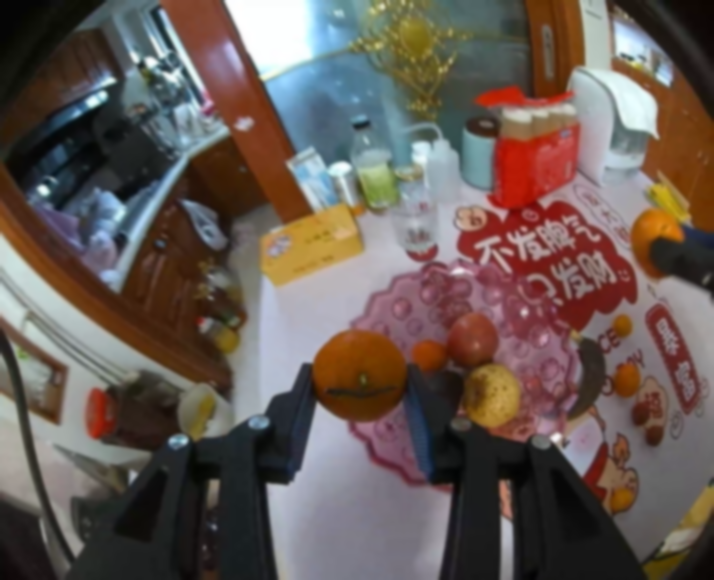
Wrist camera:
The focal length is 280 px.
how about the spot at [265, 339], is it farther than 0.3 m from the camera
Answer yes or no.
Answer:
yes
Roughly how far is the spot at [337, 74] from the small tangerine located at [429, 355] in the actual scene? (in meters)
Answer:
~0.511 m
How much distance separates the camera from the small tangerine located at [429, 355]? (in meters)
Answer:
~0.313 m
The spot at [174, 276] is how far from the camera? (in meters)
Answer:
~1.158 m
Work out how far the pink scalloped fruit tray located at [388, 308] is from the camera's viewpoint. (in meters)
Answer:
~0.350 m
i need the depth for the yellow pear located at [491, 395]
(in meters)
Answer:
~0.244 m
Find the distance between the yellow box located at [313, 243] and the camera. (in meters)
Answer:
~0.464 m
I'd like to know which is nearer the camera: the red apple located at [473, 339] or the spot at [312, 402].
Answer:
the spot at [312, 402]
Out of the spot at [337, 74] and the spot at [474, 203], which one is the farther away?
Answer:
the spot at [474, 203]
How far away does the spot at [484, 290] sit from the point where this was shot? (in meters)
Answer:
~0.333 m
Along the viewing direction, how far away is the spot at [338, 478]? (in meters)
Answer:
~0.294 m
